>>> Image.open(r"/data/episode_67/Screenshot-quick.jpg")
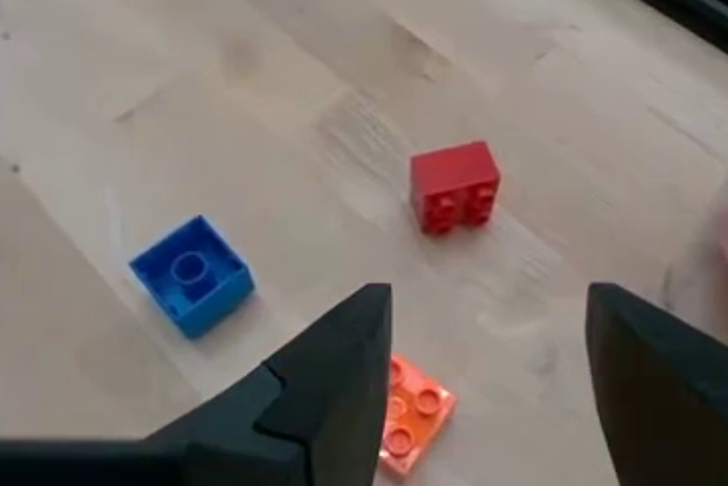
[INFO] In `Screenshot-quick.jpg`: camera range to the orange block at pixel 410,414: 220 millimetres.
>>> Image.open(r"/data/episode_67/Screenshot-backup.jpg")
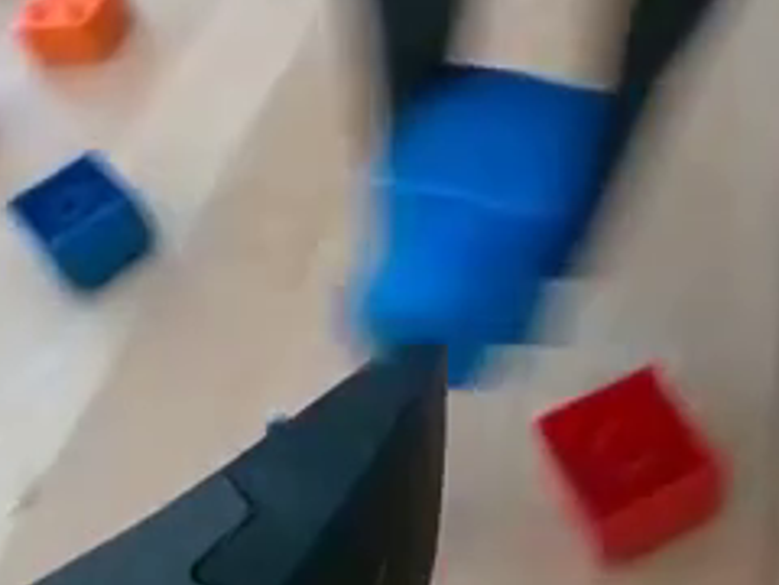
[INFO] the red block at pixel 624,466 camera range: 234 millimetres.
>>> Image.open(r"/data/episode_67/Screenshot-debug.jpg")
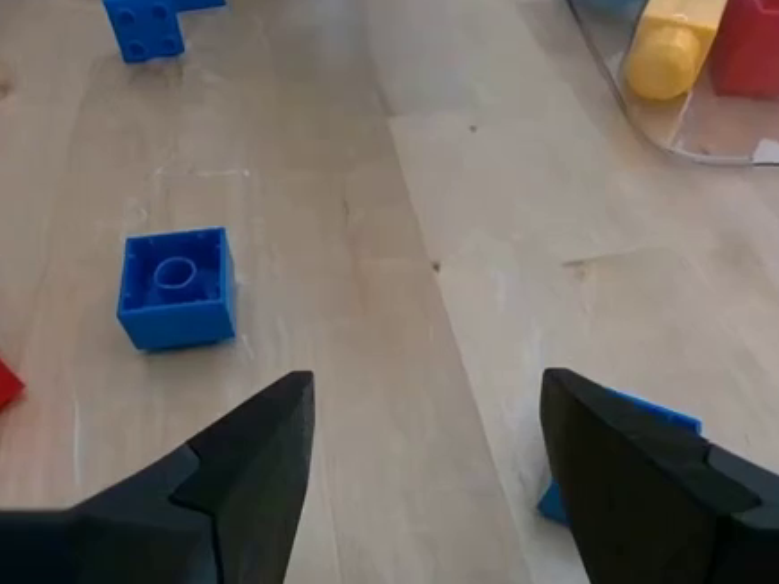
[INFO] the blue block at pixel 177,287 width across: 35 millimetres.
